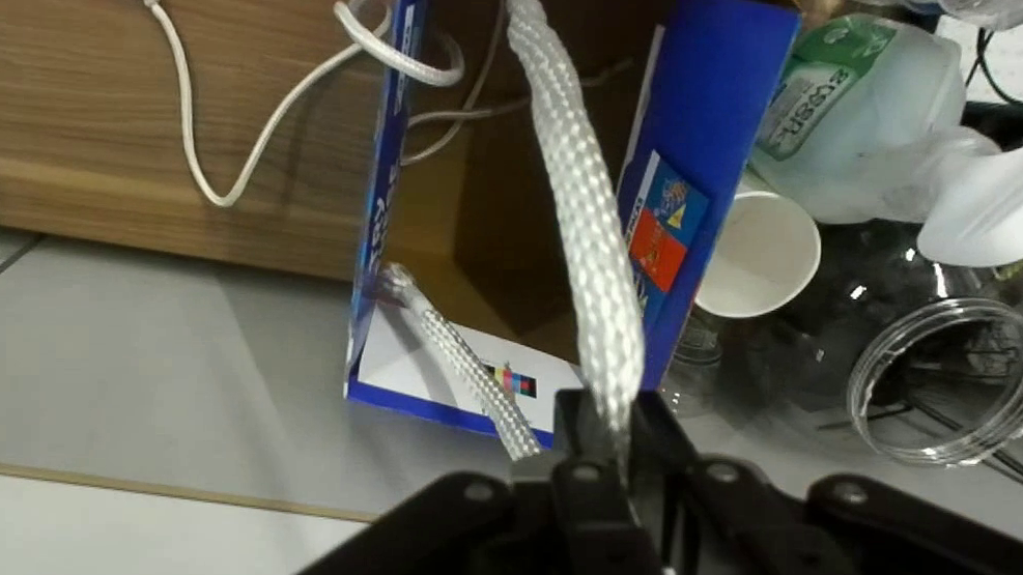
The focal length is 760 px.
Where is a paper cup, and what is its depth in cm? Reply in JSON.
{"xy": [767, 247], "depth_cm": 51.7}
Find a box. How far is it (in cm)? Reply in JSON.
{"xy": [463, 226], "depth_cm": 59.0}
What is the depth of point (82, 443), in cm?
43.4
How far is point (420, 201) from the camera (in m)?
0.579
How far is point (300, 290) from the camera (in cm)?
63.0
